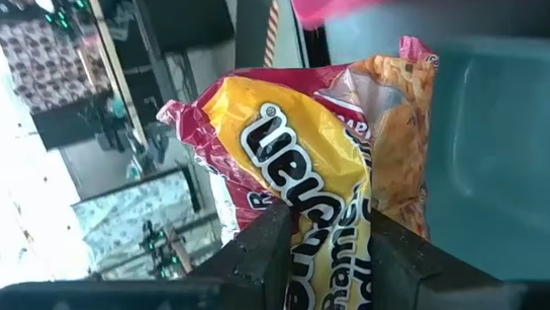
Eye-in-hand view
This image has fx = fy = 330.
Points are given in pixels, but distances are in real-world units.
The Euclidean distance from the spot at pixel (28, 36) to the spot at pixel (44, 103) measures 1.9 ft.
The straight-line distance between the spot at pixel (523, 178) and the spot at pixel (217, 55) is 9.1 ft.
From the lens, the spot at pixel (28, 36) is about 9.7 ft away.
